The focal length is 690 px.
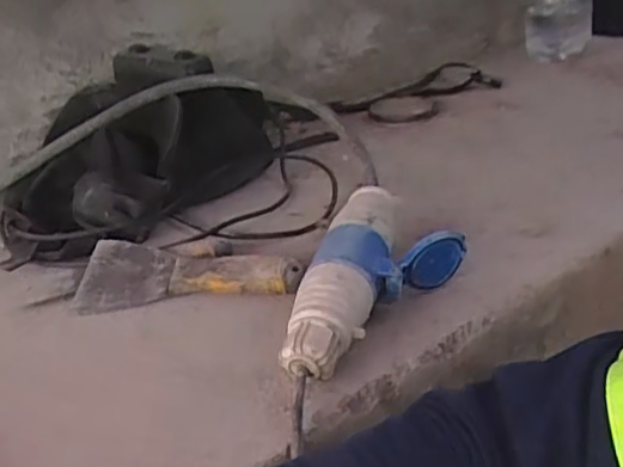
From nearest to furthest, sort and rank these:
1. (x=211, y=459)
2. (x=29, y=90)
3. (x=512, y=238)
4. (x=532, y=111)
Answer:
(x=211, y=459)
(x=512, y=238)
(x=29, y=90)
(x=532, y=111)

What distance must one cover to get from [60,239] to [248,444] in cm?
31.6

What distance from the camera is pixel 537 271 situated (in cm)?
50.4

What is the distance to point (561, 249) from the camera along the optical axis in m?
0.530

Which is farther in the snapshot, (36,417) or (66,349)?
(66,349)

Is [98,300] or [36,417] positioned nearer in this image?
[36,417]

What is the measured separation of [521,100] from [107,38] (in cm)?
52.2

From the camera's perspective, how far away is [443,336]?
1.477 feet

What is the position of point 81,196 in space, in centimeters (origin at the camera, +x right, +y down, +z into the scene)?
(-20.3, -3.3, 61.3)

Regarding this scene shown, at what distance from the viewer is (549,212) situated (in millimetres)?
569

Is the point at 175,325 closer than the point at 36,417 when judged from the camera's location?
No

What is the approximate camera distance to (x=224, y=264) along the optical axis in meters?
0.530

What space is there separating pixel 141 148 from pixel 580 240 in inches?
16.10

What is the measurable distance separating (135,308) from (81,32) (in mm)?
352

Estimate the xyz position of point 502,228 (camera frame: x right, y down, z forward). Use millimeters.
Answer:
(155, -4, 563)

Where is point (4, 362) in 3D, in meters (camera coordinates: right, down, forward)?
(-0.217, 0.091, 0.488)

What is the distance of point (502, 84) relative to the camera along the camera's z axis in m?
0.937

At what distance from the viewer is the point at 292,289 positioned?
514mm

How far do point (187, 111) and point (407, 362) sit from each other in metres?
0.420

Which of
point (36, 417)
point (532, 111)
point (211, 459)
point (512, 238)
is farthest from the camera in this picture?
point (532, 111)

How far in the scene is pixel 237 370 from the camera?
17.53 inches

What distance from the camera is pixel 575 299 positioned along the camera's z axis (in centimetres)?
51.4

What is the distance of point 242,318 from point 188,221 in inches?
7.53
